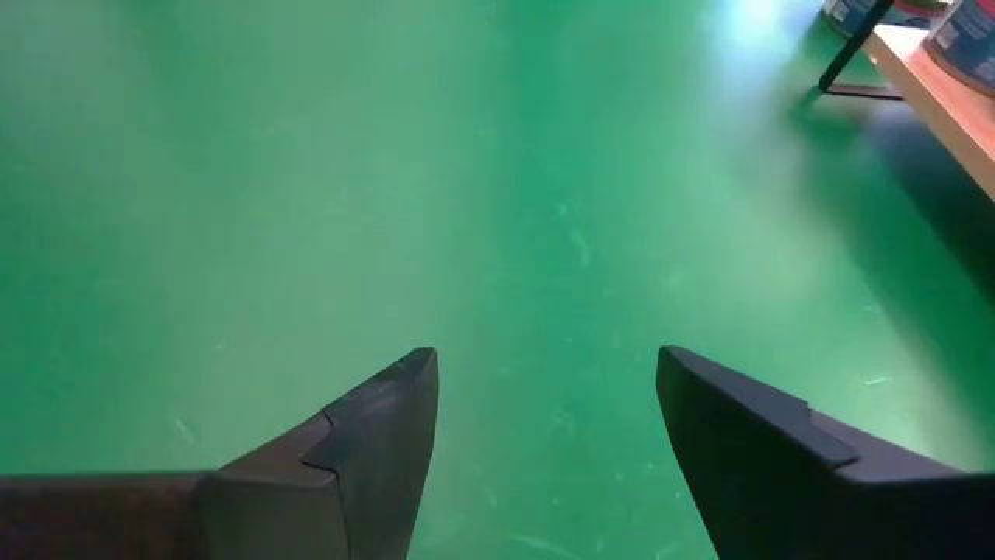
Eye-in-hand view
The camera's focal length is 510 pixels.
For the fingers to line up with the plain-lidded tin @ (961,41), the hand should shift 9.7 in right.
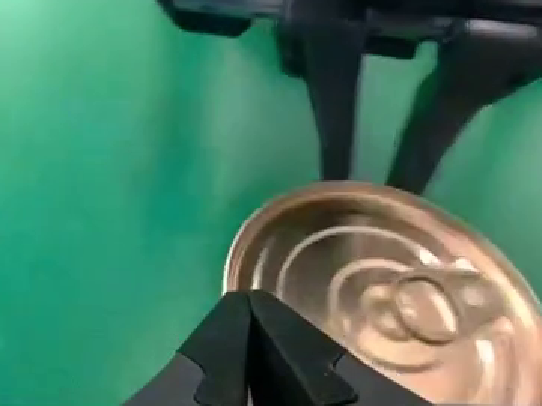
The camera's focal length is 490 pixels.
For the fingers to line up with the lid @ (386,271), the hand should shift 1.5 in right.
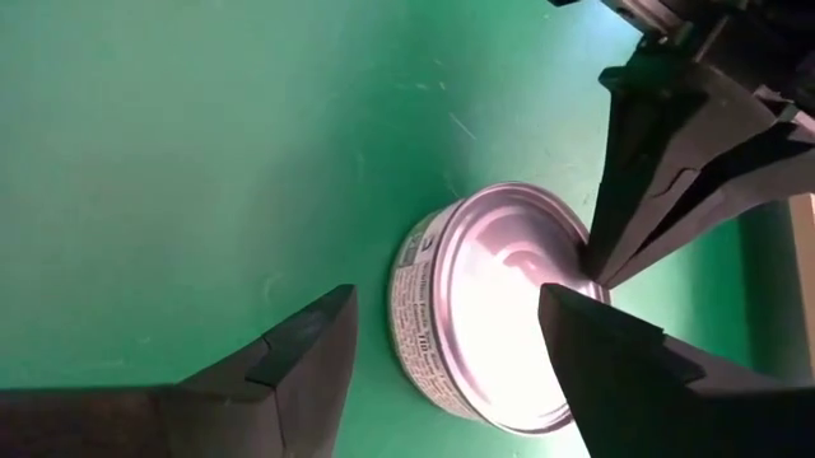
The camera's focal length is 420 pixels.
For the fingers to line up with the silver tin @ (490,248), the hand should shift 0.6 in right.
